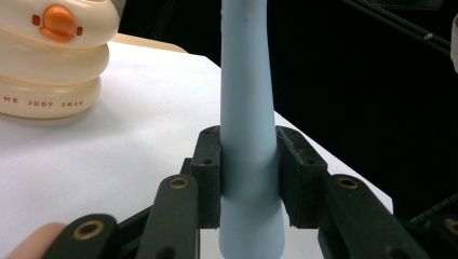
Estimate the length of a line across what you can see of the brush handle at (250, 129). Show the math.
True span ≈ 2.2 cm
Edges: (220, 129), (274, 129)
Span in pixels = 274 - 220 = 54 px
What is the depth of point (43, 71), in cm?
16.4
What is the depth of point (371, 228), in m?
0.05
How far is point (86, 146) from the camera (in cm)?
19.2
